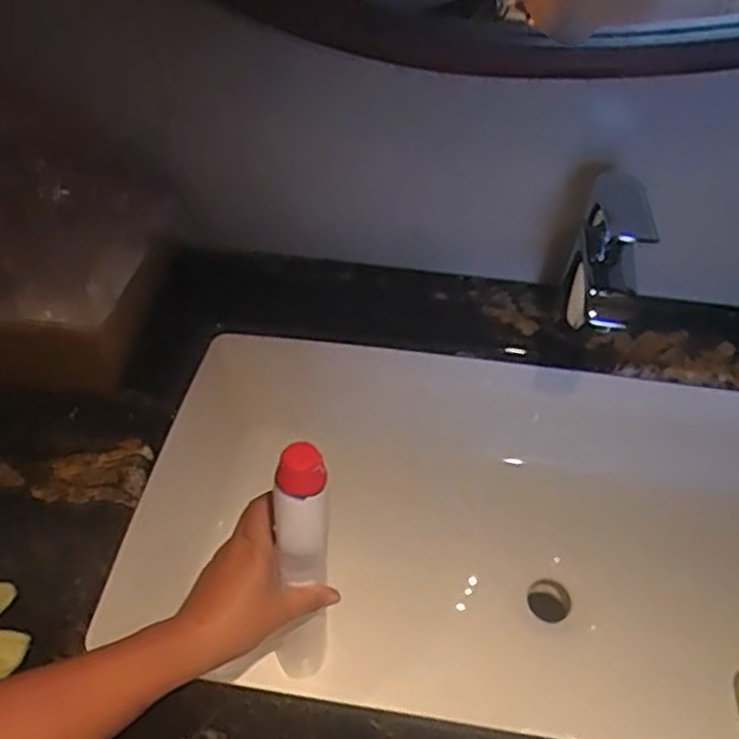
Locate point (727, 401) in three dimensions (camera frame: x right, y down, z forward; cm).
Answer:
(34.8, 3.1, 71.7)

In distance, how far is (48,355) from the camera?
2.155 ft

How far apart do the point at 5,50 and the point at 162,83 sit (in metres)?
0.160

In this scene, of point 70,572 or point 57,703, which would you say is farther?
point 70,572

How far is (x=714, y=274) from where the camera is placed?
0.768 m

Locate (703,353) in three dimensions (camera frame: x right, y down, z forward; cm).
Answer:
(33.6, -1.6, 74.1)

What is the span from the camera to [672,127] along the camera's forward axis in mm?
649

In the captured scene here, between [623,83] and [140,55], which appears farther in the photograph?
[140,55]

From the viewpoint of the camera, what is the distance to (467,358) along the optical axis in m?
0.741

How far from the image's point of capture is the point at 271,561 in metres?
0.522

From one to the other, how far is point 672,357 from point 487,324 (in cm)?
18.7

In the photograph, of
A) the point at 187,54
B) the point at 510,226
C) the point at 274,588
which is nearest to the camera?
the point at 274,588

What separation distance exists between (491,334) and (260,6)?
0.371m

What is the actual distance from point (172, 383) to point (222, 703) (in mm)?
296

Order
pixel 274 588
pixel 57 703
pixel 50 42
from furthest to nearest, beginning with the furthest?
pixel 50 42 → pixel 274 588 → pixel 57 703

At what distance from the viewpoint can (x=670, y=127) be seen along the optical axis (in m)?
0.650

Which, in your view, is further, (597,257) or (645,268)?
(645,268)

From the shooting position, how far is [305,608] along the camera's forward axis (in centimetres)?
53.4

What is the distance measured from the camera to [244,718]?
499mm

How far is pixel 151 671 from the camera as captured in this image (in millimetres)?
458

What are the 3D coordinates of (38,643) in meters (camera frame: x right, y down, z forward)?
(-0.234, 0.193, 0.521)

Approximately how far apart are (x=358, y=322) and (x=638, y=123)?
0.325m
